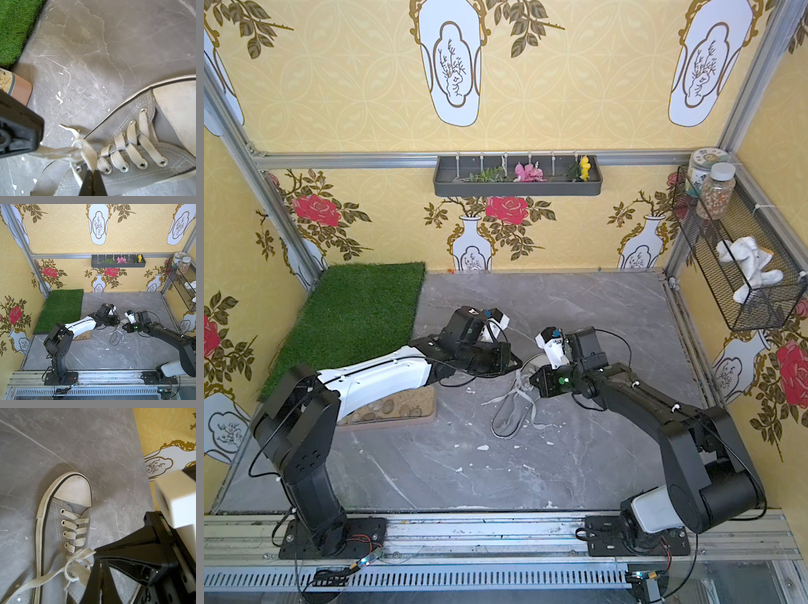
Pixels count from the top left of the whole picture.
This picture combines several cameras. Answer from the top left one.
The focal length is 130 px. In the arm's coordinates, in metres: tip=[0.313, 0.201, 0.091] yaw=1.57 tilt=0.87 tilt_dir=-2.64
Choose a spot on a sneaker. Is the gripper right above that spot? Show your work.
Sneaker: at (147, 178)
Going straight down, the gripper lands at: (109, 168)
Gap right in the image ≈ 0.031 m
Gap up in the image ≈ -0.007 m
Image right, in the arm's axes = (cos(yaw), sin(yaw)) = (cos(1.57), sin(1.57)) = (0.001, 1.000)
Image up, in the arm's axes = (-sin(yaw), cos(yaw)) = (-1.000, 0.001)
Move = gap right × image right + gap up × image up = 0.031 × (0.001, 1.000) + (-0.007) × (-1.000, 0.001) = (0.007, 0.031) m
Target = tip + move = (0.313, 0.201) + (0.007, 0.031) = (0.320, 0.232) m
Length of the move = √(0.007² + 0.031²) = 0.032 m
Lined up (within 0.02 m)? 0.032 ≥ 0.02, so no
